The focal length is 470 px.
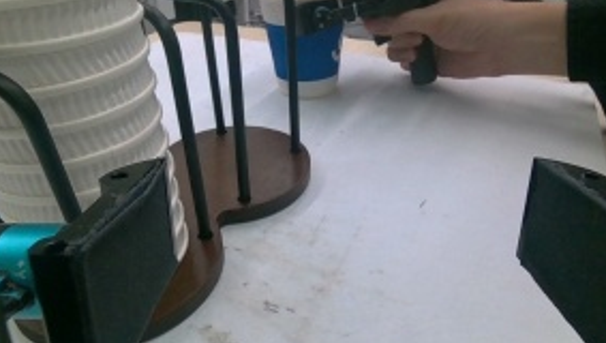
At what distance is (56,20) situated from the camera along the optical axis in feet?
0.496

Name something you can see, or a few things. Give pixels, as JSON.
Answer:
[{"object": "blue band", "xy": [313, 41]}, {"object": "dark wooden two-bay holder", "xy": [249, 166]}]

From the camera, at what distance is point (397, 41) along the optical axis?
0.415 meters

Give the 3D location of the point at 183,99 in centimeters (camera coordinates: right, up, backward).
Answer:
(-5.4, 3.2, -21.1)

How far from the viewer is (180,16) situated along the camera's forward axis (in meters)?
1.391

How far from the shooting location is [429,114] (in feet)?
1.342

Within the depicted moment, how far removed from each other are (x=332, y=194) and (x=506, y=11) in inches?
8.40

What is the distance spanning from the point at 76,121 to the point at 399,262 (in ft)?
0.563

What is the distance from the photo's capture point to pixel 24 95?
0.144m

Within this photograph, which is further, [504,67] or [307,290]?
[504,67]

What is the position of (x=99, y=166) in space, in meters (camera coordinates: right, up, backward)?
(-0.078, 0.002, -0.180)

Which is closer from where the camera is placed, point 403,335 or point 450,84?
point 403,335

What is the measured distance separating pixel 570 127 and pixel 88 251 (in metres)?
0.408

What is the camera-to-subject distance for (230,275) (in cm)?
24.5

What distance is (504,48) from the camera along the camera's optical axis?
382 mm

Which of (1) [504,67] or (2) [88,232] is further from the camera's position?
(1) [504,67]

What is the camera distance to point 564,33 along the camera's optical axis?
14.16 inches

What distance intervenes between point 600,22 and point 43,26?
14.51 inches
